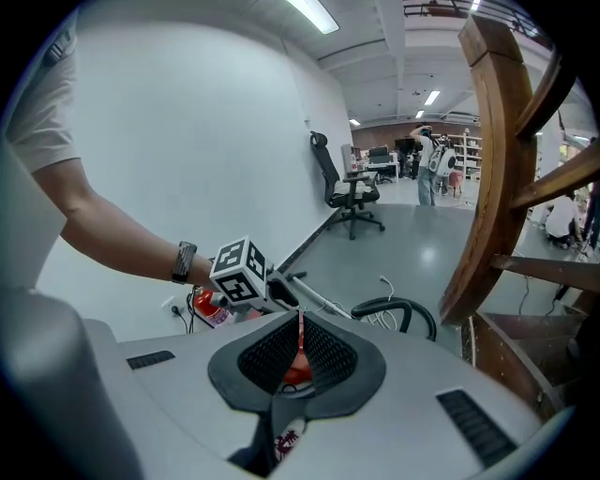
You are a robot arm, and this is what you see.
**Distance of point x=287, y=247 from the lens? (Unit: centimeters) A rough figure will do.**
125 cm.

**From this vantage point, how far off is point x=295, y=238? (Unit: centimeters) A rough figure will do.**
134 cm.

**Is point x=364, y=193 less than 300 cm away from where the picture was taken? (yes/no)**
Yes.

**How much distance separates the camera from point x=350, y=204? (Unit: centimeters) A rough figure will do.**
131 cm.

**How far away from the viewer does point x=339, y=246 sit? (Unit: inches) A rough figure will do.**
55 in.

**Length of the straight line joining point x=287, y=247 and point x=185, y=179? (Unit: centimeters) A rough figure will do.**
90 cm.

